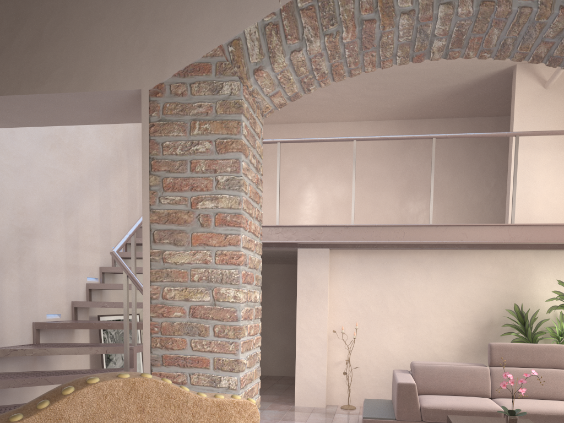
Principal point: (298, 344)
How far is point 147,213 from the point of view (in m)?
2.18

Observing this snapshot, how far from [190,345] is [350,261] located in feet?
14.7

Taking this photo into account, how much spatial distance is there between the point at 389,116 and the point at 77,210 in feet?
16.8

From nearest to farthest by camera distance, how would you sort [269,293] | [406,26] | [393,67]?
[406,26], [393,67], [269,293]

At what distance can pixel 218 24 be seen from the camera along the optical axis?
207 cm

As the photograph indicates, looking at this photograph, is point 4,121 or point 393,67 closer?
point 4,121

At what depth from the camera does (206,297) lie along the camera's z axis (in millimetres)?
2175

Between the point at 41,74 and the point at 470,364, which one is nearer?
the point at 41,74

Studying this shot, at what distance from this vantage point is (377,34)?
2067 millimetres

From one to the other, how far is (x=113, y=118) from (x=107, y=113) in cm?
6

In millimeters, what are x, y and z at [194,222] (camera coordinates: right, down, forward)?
(-454, -529, 2163)

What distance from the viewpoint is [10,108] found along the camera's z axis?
2.39m

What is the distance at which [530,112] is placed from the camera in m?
6.05

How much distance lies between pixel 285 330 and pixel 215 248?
6.90 m

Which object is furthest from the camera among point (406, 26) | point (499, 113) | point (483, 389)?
point (499, 113)

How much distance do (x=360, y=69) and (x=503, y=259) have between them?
4.41 metres

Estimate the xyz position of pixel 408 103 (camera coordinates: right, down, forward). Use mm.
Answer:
(1595, -3513, 7274)

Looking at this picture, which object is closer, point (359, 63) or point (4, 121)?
point (359, 63)

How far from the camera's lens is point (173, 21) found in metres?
2.10

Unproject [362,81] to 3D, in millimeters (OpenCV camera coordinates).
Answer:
(831, -3466, 6564)

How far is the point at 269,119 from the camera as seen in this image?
798cm

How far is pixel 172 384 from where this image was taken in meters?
0.74

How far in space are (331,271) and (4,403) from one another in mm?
3981
